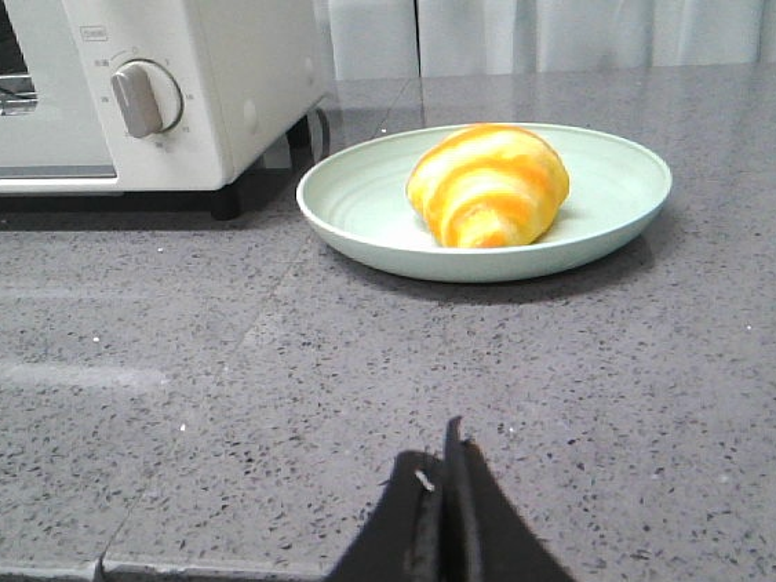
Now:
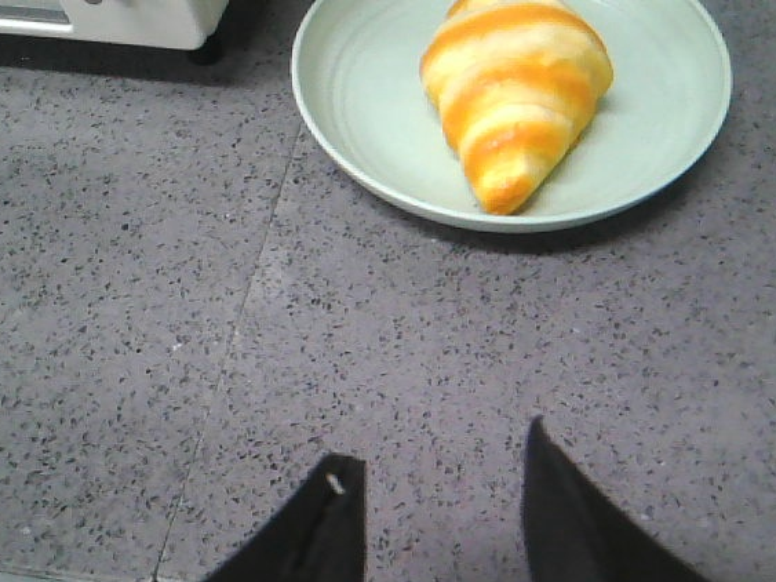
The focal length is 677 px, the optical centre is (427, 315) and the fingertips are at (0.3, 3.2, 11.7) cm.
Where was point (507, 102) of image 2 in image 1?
[479, 183]
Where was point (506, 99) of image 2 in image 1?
[477, 182]
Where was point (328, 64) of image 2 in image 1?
[330, 203]
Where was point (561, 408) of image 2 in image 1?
[553, 401]
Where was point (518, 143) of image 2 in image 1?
[490, 208]
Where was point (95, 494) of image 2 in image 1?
[53, 493]
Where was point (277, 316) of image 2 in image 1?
[268, 355]
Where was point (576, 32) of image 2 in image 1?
[532, 139]
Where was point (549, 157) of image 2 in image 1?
[520, 225]
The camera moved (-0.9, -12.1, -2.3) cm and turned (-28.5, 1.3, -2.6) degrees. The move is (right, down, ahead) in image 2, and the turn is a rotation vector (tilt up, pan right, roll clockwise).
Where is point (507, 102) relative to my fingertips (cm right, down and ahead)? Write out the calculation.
Match in image 1: (479, 183)
Lens distortion: small
Corrected for the turn = (479, 183) rotated by (28.5, -1.3, 2.6) degrees = (492, -240)
Shift in y = -240 - 102 = -342 px
Pixels from centre = -240 - 315 = -555 px
Depth = (focal length × move down - pixels from centre × move ahead) / shift = (677 × (-12.1) - (-555) × (-2.3)) / (-342) = (-8191.7 - 1276.5) / (-342) = -9468.2 / (-342) = 27.7 cm
Right of the camera = (x - centre x) × depth / focal length = (507 - 427) × 27.7 / 677 = 3.3 cm
Down from the camera = (y - centre y) × depth / focal length = (102 - 315) × 27.7 / 677 = -8.7 cm
From the fingertips = (right, down, depth) - fingertips = (3.3, -8.7, 27.7) - (0.3, 3.2, 11.7) = (3.0, -11.9, 16.0) cm
Between the fingers? no
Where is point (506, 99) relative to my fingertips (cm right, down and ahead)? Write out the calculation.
Match in image 1: (477, 182)
Lens distortion: small
Corrected for the turn = (477, 182) rotated by (28.5, -1.3, 2.6) degrees = (489, -241)
Shift in y = -241 - 99 = -340 px
Pixels from centre = -241 - 315 = -556 px
Depth = (focal length × move down - pixels from centre × move ahead) / shift = (677 × (-12.1) - (-556) × (-2.3)) / (-340) = (-8191.7 - 1278.8) / (-340) = -9470.5 / (-340) = 27.9 cm
Right of the camera = (x - centre x) × depth / focal length = (506 - 427) × 27.9 / 677 = 3.3 cm
Down from the camera = (y - centre y) × depth / focal length = (99 - 315) × 27.9 / 677 = -8.9 cm
From the fingertips = (right, down, depth) - fingertips = (3.3, -8.9, 27.9) - (0.3, 3.2, 11.7) = (3.0, -12.1, 16.2) cm
Between the fingers? no
